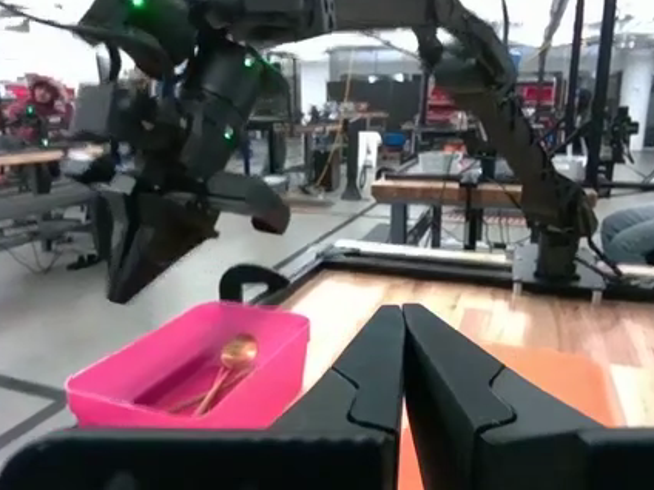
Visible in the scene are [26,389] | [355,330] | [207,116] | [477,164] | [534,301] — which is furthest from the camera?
[26,389]

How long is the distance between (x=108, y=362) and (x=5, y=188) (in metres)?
4.11

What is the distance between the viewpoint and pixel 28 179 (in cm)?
378.6

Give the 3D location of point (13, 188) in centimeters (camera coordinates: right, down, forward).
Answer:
(-233.1, -42.0, 384.5)

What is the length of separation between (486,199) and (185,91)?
1.53 meters

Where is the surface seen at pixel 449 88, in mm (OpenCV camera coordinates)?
(137, -175, 549)

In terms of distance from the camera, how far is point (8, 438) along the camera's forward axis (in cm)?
181.4

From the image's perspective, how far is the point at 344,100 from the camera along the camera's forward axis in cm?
509.8

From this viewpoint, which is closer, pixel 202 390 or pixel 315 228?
pixel 202 390

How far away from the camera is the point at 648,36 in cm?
415.7

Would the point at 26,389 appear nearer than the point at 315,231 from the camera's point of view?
Yes

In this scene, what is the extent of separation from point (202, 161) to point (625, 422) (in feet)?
1.34

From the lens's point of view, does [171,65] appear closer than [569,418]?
No

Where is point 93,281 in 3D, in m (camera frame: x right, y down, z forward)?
(-1.577, 0.245, 3.479)

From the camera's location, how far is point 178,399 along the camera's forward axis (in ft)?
1.52

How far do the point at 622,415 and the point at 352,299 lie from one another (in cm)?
36.8

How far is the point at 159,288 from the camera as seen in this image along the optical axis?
328.3 centimetres

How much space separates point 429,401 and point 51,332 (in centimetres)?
301.1

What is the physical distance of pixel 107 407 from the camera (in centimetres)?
35.3

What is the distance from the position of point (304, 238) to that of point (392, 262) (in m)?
3.53

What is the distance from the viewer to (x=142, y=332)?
2.65 metres

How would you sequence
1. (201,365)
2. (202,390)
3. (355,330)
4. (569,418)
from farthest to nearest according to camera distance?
(355,330) > (201,365) > (202,390) > (569,418)

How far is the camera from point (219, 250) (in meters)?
4.12
